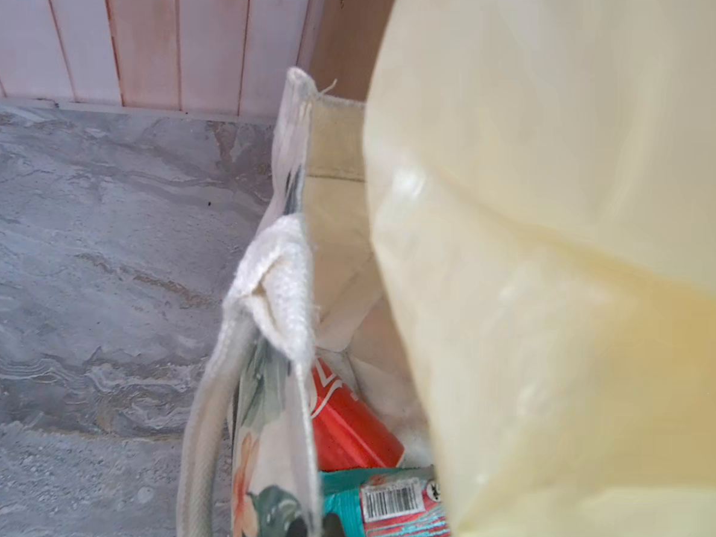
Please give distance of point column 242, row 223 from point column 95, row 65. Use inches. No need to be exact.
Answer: 9in
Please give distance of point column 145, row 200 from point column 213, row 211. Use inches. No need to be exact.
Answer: 3in
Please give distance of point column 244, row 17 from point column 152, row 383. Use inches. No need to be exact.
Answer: 15in
